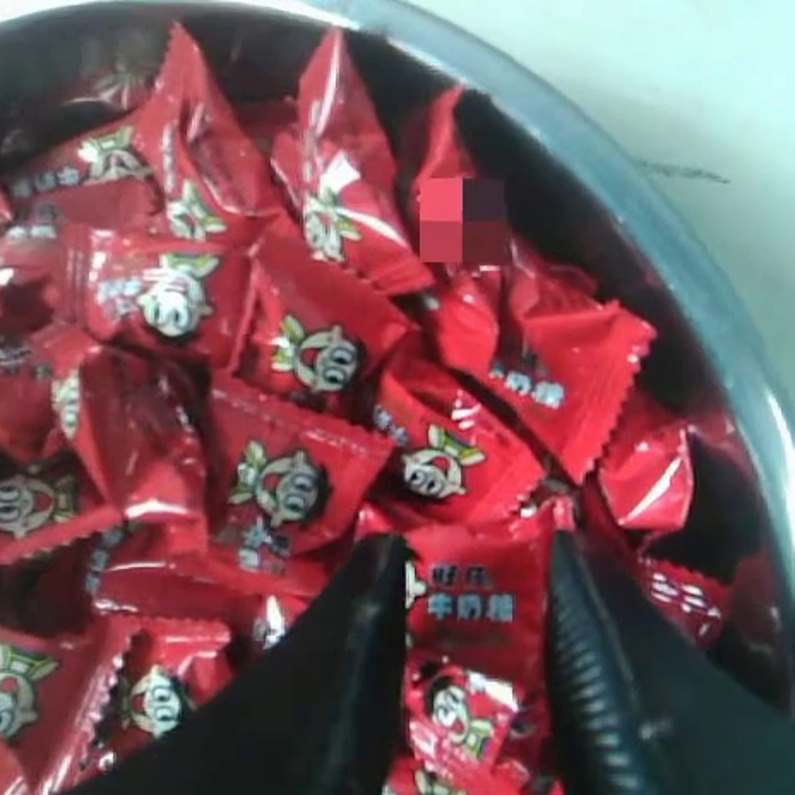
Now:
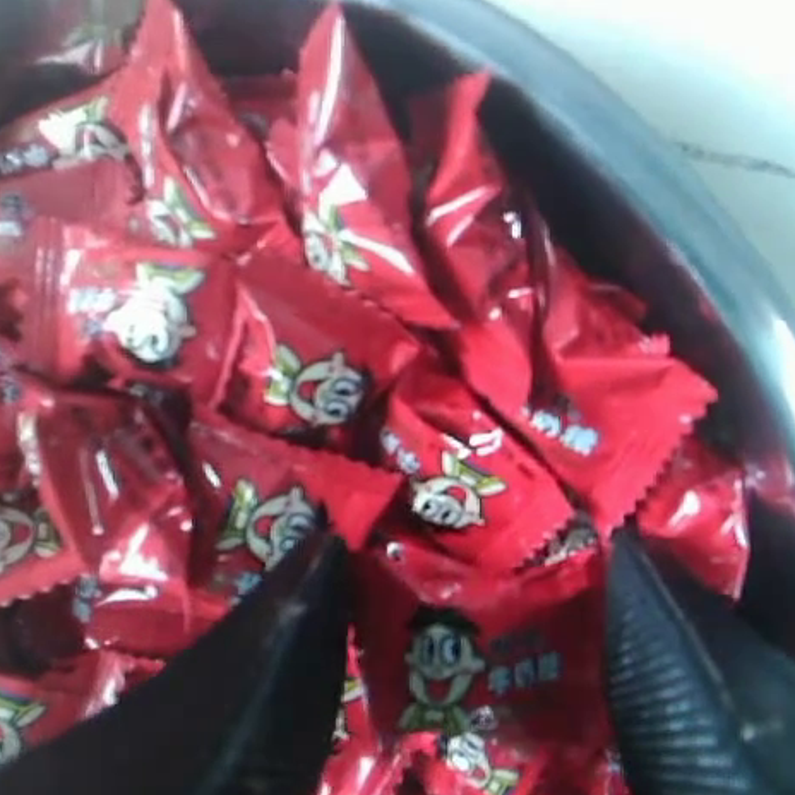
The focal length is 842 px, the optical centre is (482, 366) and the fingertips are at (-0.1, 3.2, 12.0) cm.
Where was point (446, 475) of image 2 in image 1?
[432, 447]
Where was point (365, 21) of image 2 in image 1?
[359, 43]
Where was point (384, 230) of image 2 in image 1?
[373, 204]
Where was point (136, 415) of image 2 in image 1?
[161, 377]
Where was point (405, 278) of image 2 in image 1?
[391, 244]
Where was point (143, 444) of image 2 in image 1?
[167, 401]
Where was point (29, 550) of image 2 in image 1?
[50, 518]
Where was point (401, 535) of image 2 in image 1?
[392, 501]
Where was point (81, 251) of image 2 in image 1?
[107, 251]
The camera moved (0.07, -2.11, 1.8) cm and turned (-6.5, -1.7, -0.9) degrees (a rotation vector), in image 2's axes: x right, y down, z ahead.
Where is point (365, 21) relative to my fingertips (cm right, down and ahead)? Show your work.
Match in image 1: (359, 43)
Lens distortion: small
Corrected for the turn = (359, 43) rotated by (6.5, 1.7, 0.9) degrees = (385, -72)
Disparity in y = -72 - 21 = -93 px
Pixels from centre = -72 - 366 = -438 px
Depth = (focal length * move down - pixels from centre * move ahead) / disparity = (842 * (-2.11) - (-438) * 1.8) / (-93) = (-1776.62 - (-788.4)) / (-93) = -988.22 / (-93) = 10.6 cm
Right of the camera = (x - centre x) * depth / focal length = (365 - 482) * 10.6 / 842 = -1.5 cm
Down from the camera = (y - centre y) * depth / focal length = (21 - 366) * 10.6 / 842 = -4.3 cm
From the fingertips = (right, down, depth) - fingertips = (-1.5, -4.3, 10.6) - (-0.1, 3.2, 12.0) = (-1.4, -7.5, -1.4) cm
Between the fingers? no
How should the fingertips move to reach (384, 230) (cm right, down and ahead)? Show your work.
Match in image 1: (373, 204)
Lens distortion: small
Corrected for the turn = (373, 204) rotated by (6.5, 1.7, 0.9) degrees = (399, 101)
Disparity in y = 101 - 230 = -129 px
Pixels from centre = 101 - 366 = -265 px
Depth = (focal length * move down - pixels from centre * move ahead) / disparity = (842 * (-2.11) - (-265) * 1.8) / (-129) = (-1776.62 - (-477)) / (-129) = -1299.62 / (-129) = 10.1 cm
Right of the camera = (x - centre x) * depth / focal length = (384 - 482) * 10.1 / 842 = -1.2 cm
Down from the camera = (y - centre y) * depth / focal length = (230 - 366) * 10.1 / 842 = -1.6 cm
From the fingertips = (right, down, depth) - fingertips = (-1.2, -1.6, 10.1) - (-0.1, 3.2, 12.0) = (-1.1, -4.8, -1.9) cm
Between the fingers? no
